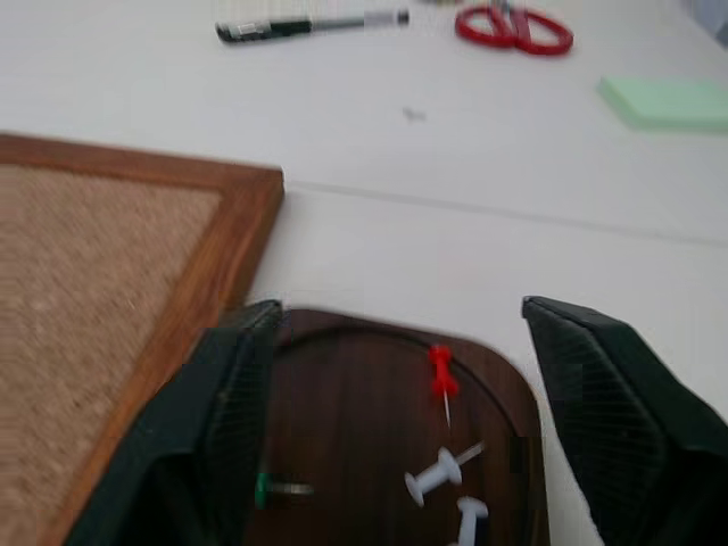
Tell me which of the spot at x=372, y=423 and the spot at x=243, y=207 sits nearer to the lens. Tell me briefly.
The spot at x=372, y=423 is closest.

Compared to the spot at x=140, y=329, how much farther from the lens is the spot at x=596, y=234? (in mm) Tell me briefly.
69 mm, approximately.

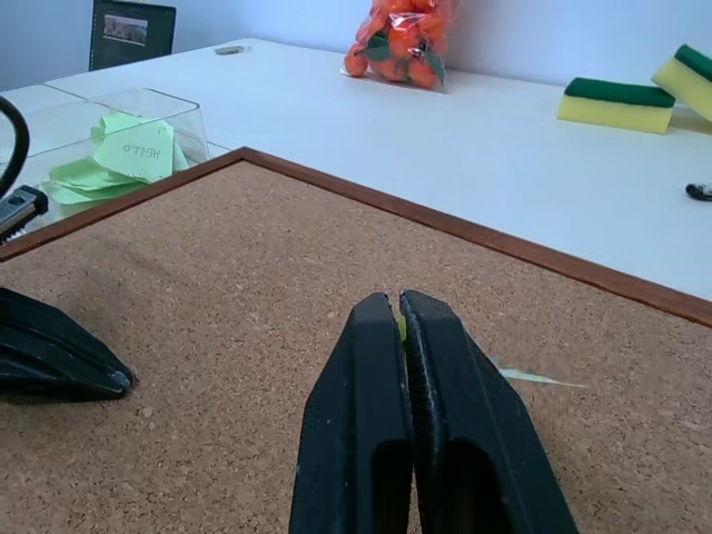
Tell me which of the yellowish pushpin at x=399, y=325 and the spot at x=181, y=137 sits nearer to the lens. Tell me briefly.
The yellowish pushpin at x=399, y=325 is closest.

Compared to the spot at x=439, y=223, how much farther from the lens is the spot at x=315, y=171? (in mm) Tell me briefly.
59 mm, approximately.

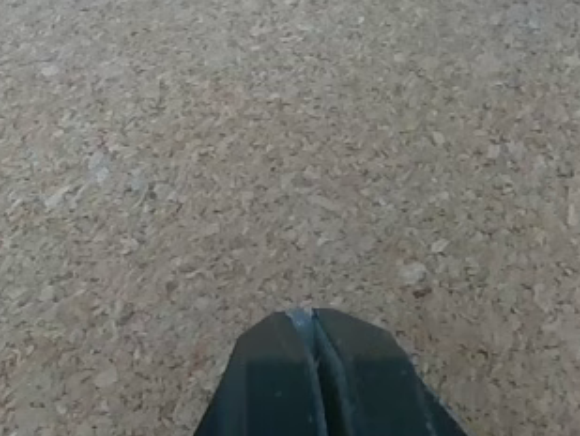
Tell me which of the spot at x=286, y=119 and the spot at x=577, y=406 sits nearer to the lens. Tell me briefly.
The spot at x=577, y=406 is closest.

